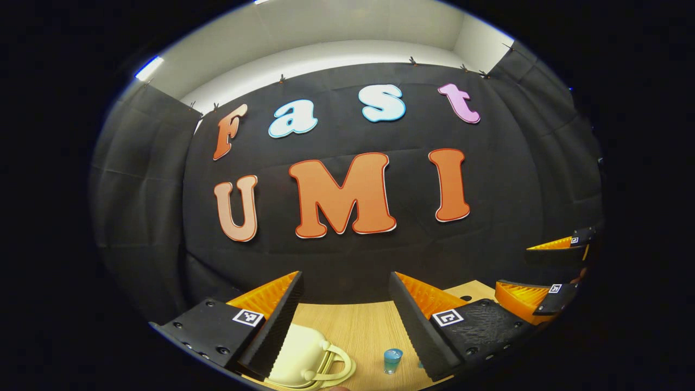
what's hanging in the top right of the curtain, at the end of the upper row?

a purple-pink letter t

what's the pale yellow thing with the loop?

It looks like a pale yellow case or bag with a handle.

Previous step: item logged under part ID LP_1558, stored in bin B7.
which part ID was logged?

The part ID logged was LP_1558.

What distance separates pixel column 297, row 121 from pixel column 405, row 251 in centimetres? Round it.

approx 80 cm

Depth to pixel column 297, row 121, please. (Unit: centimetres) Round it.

It's roughly 69 cm from the lens.

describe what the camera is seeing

A fisheye view of black and orange gripper fingers over a wooden surface with a few items on it, facing a black curtain with big colored letters.

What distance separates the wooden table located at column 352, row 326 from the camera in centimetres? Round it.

Estimated at 50 cm.

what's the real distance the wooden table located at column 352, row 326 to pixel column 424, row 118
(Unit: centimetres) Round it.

About 104 cm.

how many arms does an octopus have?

An octopus has eight arms.

